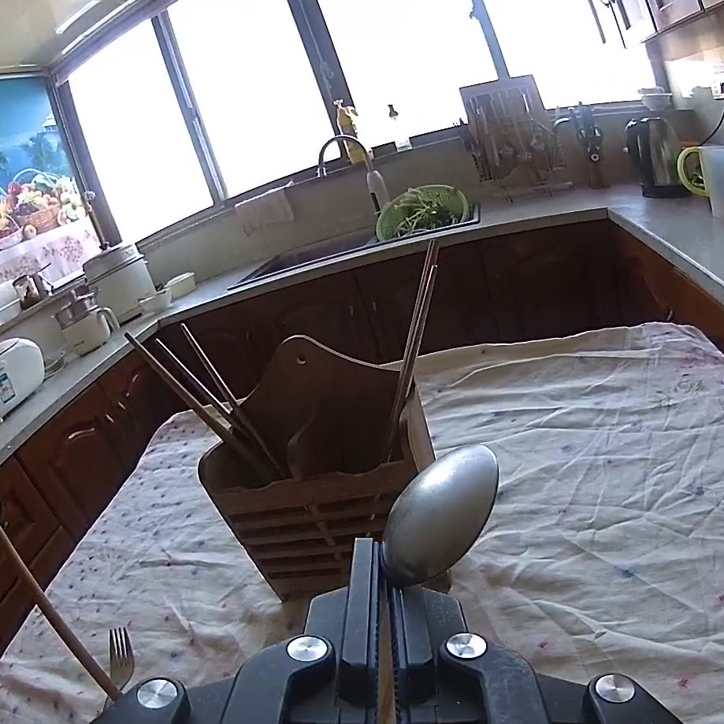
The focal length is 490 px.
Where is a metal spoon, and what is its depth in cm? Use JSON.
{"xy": [438, 517], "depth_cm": 10.2}
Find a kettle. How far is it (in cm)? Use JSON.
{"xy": [652, 143], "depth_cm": 97.2}
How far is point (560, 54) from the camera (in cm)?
137.3
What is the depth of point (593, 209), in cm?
107.1
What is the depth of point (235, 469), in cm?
34.1
